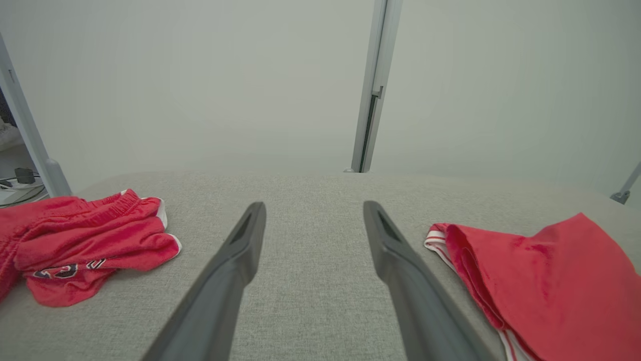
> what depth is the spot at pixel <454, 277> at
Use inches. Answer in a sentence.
Relative to the camera, the spot at pixel <454, 277> sits at a depth of 10.1 inches.
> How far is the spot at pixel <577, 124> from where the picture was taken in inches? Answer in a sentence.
In this image, the depth of the spot at pixel <577, 124> is roughly 31.1 inches.
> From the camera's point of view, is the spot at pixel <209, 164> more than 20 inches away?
Yes.
